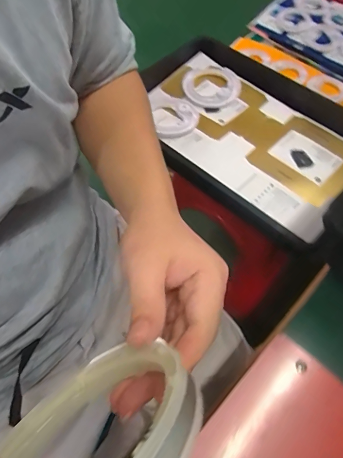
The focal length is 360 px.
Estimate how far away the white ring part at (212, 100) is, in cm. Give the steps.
Opposite edges: (182, 88), (241, 88)
Physical size ≈ 14.4 cm
Apparent size = 241 − 182 = 59 px
Distance = focal length × physical size / apparent size = 360 × 14.4 / 59 = 87.9 cm
